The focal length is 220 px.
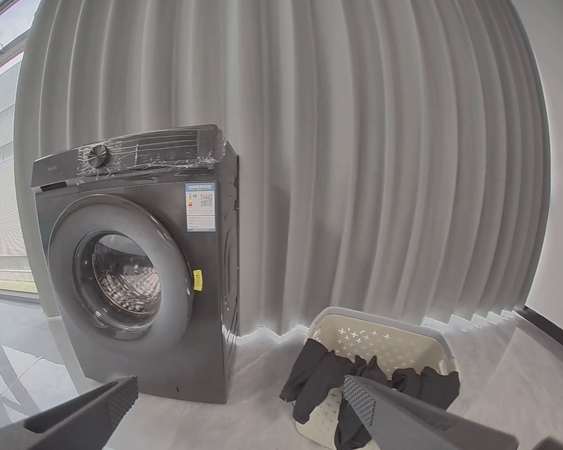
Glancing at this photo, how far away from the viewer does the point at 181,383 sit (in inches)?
21.37

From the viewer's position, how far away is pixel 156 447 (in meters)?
0.373

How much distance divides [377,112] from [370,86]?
0.123m

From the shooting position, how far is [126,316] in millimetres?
546

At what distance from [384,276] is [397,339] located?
1.690ft

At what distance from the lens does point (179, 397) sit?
1.812 feet

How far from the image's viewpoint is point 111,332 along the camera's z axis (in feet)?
1.578

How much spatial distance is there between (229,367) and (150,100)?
44.59 inches

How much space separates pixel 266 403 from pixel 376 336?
1.434 feet

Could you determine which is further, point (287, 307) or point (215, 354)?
point (287, 307)

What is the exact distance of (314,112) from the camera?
955 mm

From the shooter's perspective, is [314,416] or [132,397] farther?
[314,416]

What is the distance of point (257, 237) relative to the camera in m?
0.974

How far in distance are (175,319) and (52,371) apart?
802 mm

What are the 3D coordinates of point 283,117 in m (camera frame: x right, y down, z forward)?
(0.019, -0.439, 0.894)

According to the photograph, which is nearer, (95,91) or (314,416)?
(314,416)

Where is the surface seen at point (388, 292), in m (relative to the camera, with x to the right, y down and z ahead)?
(0.562, 0.330, 1.092)

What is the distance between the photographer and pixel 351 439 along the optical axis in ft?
1.159

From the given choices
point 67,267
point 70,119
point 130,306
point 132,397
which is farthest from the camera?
point 70,119

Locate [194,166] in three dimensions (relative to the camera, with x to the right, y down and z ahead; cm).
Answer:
(-18.1, -13.2, 45.9)

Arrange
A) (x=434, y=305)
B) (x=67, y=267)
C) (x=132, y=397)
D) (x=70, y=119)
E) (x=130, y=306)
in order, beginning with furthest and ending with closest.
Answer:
(x=434, y=305), (x=70, y=119), (x=130, y=306), (x=67, y=267), (x=132, y=397)

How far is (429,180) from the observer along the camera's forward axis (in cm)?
101.6

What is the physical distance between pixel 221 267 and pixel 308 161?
634mm
